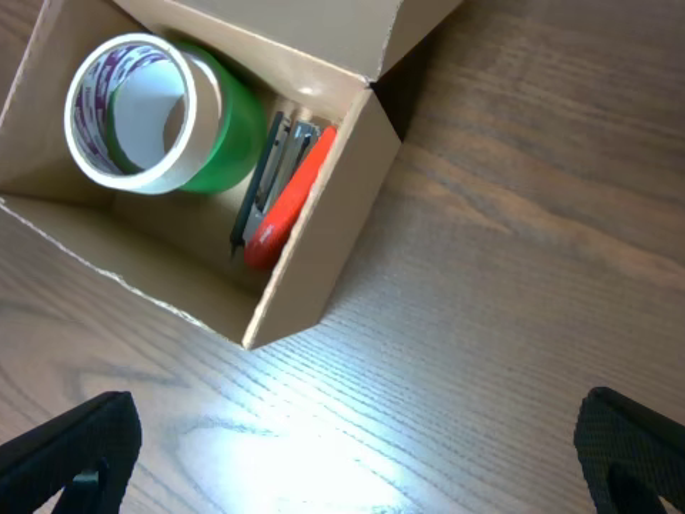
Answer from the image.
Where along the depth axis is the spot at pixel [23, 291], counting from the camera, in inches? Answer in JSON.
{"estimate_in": 14.8}
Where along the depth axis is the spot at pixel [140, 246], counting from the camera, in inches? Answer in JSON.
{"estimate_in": 12.2}
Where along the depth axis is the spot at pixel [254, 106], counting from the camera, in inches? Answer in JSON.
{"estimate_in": 12.1}
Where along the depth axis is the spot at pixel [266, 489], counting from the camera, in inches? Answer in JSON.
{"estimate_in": 12.5}
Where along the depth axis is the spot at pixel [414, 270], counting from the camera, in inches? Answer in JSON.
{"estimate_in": 11.6}
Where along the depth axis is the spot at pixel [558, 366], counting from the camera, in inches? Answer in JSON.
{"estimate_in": 10.7}
